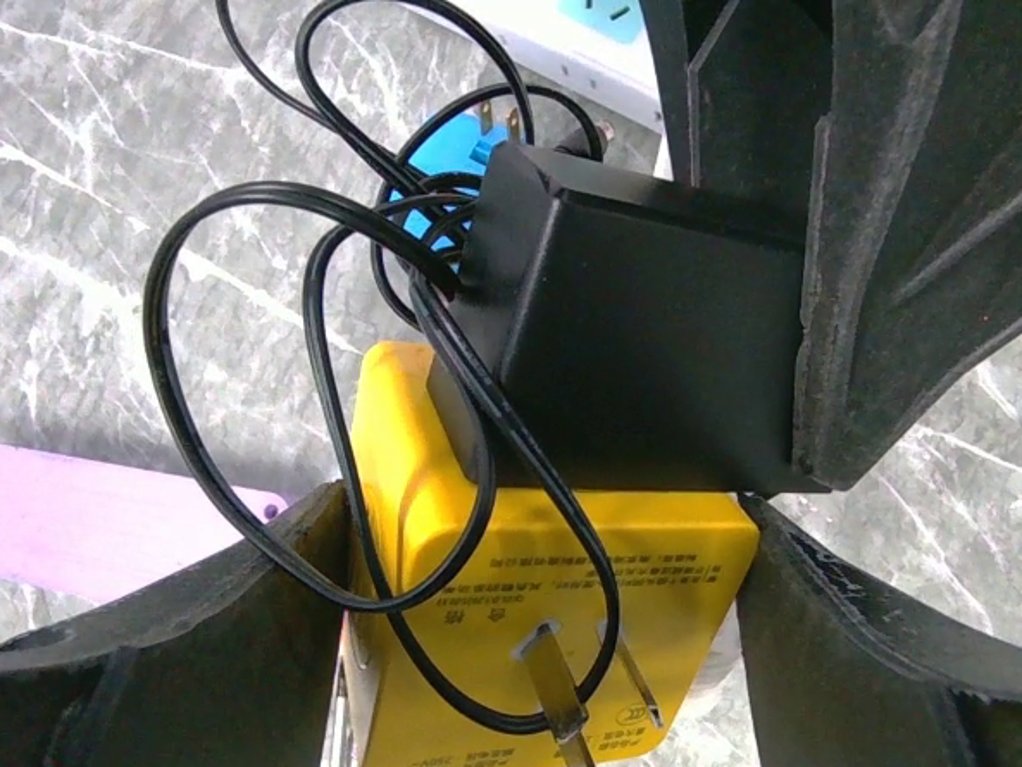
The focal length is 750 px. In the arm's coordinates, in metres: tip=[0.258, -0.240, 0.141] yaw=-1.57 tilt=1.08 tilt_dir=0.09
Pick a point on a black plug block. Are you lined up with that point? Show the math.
Black plug block: at (624, 309)
Where the gripper would land if lowered straight down: (553, 505)
Gap right in the image: about 0.020 m
Gap up in the image: about 0.024 m
Image right, in the arm's axes = (cos(yaw), sin(yaw)) = (cos(-1.57), sin(-1.57)) = (0.001, -1.000)
Image up, in the arm's axes = (-sin(yaw), cos(yaw)) = (1.000, 0.001)
Move = gap right * image right + gap up * image up = 0.020 * (0.001, -1.000) + 0.024 * (1.000, 0.001) = (0.024, -0.020) m
New position = tip + move = (0.258, -0.240) + (0.024, -0.020) = (0.282, -0.260) m
Length of the move = sqrt(0.024^2 + (-0.020)^2) = 0.031 m
Lined up (within 0.02 m)? 0.031 >= 0.02, so no
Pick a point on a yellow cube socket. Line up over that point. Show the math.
Yellow cube socket: at (679, 538)
Where the gripper would land if lowered straight down: (553, 505)
Gap right in the image: about 0.027 m
Gap up in the image: about -0.007 m
Image right, in the arm's axes = (cos(yaw), sin(yaw)) = (cos(-1.57), sin(-1.57)) = (0.001, -1.000)
Image up, in the arm's axes = (-sin(yaw), cos(yaw)) = (1.000, 0.001)
Move = gap right * image right + gap up * image up = 0.027 * (0.001, -1.000) + (-0.007) * (1.000, 0.001) = (-0.007, -0.027) m
New position = tip + move = (0.258, -0.240) + (-0.007, -0.027) = (0.251, -0.267) m
Length of the move = sqrt((-0.007)^2 + (-0.027)^2) = 0.028 m
Already lined up (within 0.02 m)? 0.028 >= 0.02, so no
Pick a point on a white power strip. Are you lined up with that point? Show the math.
White power strip: at (604, 68)
Where the gripper would land if lowered straight down: (553, 505)
Gap right in the image: about -0.003 m
Gap up in the image: about 0.163 m
Image right, in the arm's axes = (cos(yaw), sin(yaw)) = (cos(-1.57), sin(-1.57)) = (0.001, -1.000)
Image up, in the arm's axes = (-sin(yaw), cos(yaw)) = (1.000, 0.001)
Move = gap right * image right + gap up * image up = -0.003 * (0.001, -1.000) + 0.163 * (1.000, 0.001) = (0.163, 0.003) m
New position = tip + move = (0.258, -0.240) + (0.163, 0.003) = (0.421, -0.237) m
Length of the move = sqrt(0.163^2 + 0.003^2) = 0.163 m
Lined up (within 0.02 m)? 0.163 >= 0.02, so no
